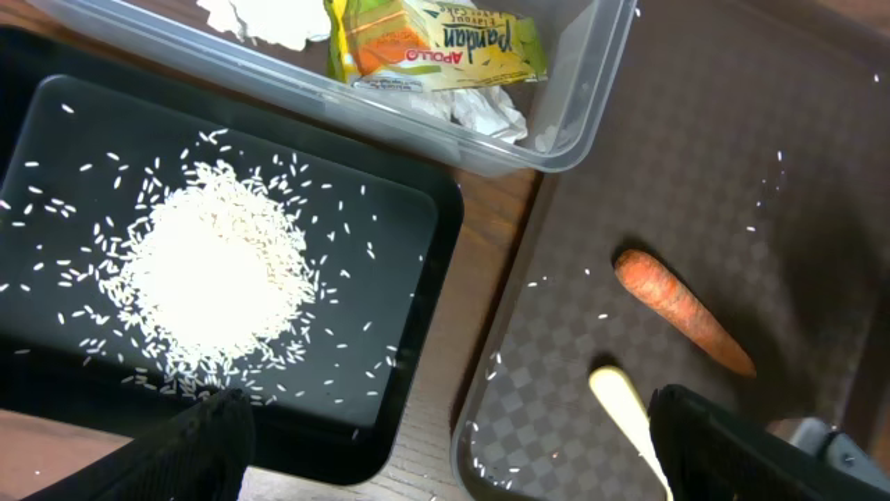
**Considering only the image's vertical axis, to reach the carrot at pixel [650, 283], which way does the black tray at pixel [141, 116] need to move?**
down

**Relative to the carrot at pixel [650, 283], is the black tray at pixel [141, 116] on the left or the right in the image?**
left

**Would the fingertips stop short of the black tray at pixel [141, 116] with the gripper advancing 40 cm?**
no

